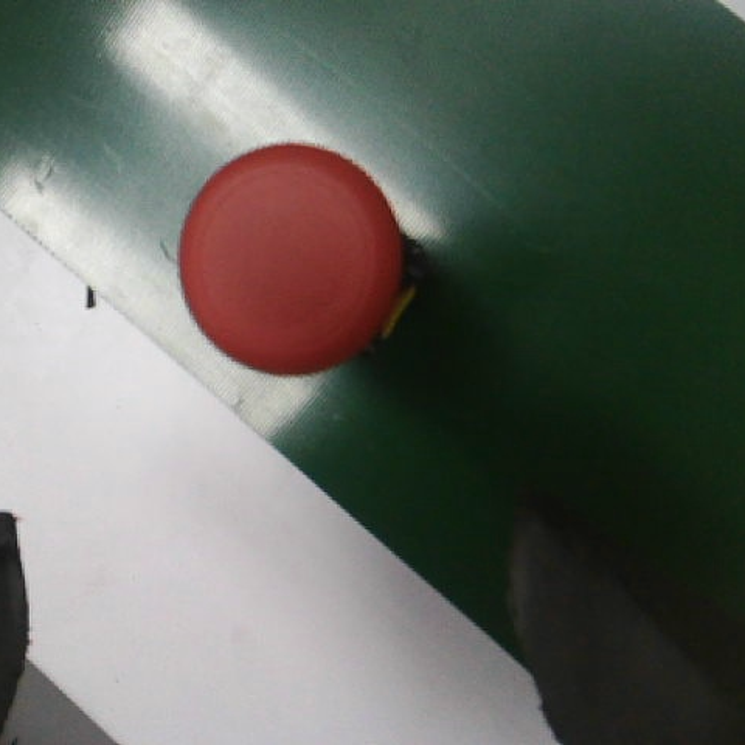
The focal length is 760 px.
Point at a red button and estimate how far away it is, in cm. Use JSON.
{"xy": [291, 244], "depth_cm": 8.9}
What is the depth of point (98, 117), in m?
0.210
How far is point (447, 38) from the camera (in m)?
0.190
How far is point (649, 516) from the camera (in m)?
0.189
